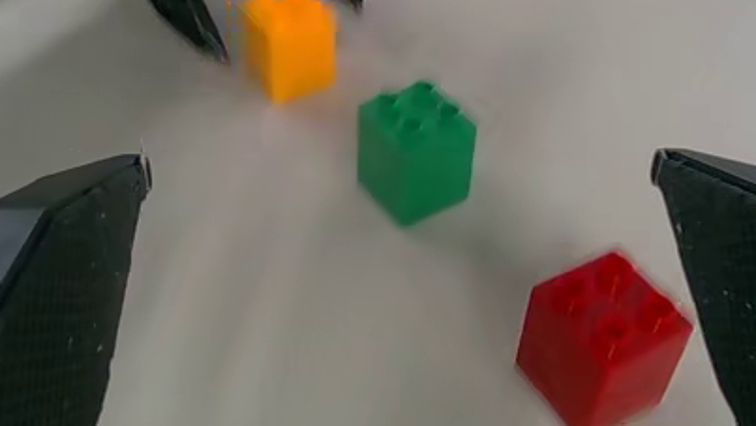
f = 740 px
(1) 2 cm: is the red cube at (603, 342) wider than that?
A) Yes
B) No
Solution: A
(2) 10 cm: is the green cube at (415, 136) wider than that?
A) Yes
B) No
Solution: B
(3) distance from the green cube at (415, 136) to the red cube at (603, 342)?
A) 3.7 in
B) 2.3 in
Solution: A
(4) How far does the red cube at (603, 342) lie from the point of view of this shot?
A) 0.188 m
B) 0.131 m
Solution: A
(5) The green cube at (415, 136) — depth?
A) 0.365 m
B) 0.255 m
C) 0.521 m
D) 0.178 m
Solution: B
